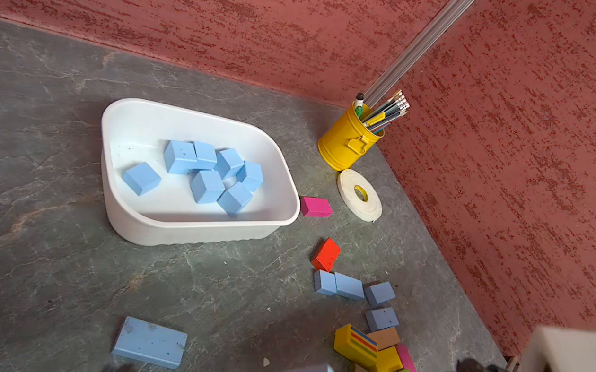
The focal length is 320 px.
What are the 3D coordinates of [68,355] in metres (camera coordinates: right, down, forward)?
(-0.193, 0.134, 0.265)

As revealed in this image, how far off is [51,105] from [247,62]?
0.37 m

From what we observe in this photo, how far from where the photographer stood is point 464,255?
31.98 inches

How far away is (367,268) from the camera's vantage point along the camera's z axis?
0.58 meters

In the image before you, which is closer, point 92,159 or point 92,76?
point 92,159

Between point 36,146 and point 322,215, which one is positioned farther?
point 322,215

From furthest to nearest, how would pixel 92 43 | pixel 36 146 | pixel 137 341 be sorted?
pixel 92 43 → pixel 36 146 → pixel 137 341

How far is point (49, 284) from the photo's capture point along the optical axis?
28.4 centimetres

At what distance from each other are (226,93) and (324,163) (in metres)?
0.24

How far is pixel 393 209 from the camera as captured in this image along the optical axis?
77.5 centimetres

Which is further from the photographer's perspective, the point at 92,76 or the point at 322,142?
the point at 322,142

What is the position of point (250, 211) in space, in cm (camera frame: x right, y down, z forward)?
(-7.1, 3.6, 47.8)

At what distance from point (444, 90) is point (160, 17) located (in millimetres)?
685

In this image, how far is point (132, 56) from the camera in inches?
19.97

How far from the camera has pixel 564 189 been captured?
67.5cm

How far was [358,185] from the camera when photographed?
0.71 meters

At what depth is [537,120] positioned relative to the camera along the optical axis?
706 millimetres

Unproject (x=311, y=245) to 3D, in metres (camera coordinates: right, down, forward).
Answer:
(0.022, 0.093, 0.526)

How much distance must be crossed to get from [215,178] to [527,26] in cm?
75.5

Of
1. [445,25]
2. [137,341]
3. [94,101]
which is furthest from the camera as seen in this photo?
[445,25]

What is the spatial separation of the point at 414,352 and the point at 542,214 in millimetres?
432

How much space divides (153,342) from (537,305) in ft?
2.62

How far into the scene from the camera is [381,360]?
457 mm
